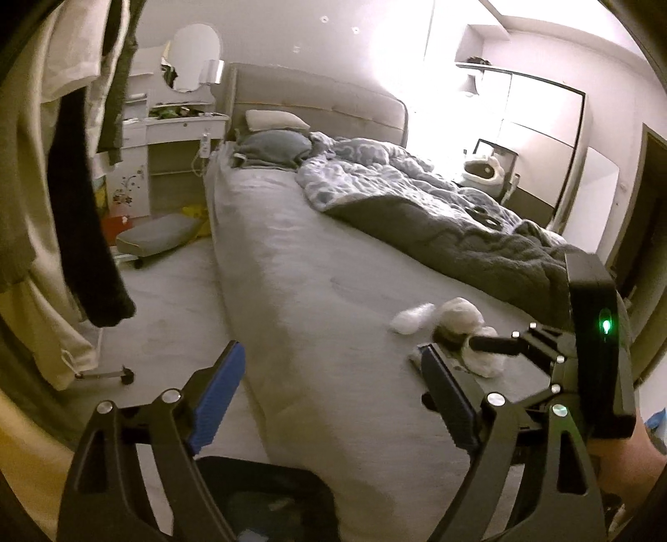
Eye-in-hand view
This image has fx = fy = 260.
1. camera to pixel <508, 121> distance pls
The camera is separated from pixel <508, 121> by 1580 millimetres.
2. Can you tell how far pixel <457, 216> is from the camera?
The distance between the lens and pixel <457, 216> is 916 millimetres.
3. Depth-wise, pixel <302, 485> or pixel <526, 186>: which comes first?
Of pixel <526, 186> and pixel <302, 485>, the one nearer the lens is pixel <302, 485>.
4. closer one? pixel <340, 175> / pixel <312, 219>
Depth-wise, of pixel <340, 175> and pixel <312, 219>, the nearer is pixel <312, 219>.
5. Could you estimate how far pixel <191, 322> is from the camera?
The z-distance from the camera to pixel <191, 322> is 802 millimetres.
